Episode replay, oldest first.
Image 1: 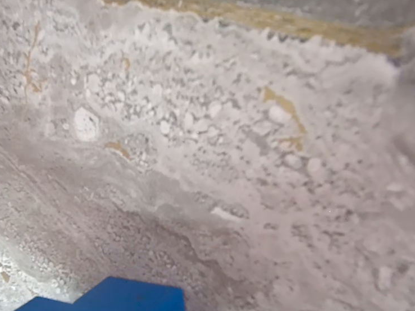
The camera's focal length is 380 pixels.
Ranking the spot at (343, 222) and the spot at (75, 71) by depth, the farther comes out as the spot at (75, 71).
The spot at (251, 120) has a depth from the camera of 10.2 cm.
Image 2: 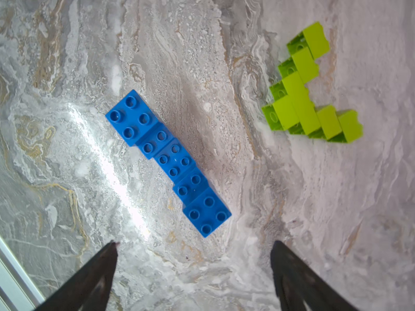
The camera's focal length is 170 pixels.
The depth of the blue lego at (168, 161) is 18.0 cm.
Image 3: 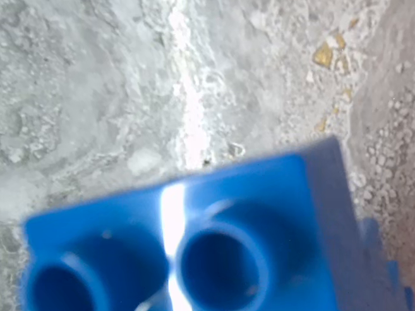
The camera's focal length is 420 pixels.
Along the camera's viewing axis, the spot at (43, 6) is 14.2 cm out.
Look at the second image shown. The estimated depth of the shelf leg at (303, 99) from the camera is 19.9 cm.
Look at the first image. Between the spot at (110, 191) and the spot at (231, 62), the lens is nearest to the spot at (231, 62).
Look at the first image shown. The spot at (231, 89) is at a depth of 10.3 cm.
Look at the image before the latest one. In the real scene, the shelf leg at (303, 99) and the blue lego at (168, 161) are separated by 15.8 cm, point to point.
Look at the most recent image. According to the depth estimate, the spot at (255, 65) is 11.7 cm from the camera.
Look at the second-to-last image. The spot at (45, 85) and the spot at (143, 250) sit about 22.8 cm from each other.
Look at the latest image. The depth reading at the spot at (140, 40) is 13.1 cm.
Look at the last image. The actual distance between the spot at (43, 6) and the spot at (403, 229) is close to 11.5 cm.
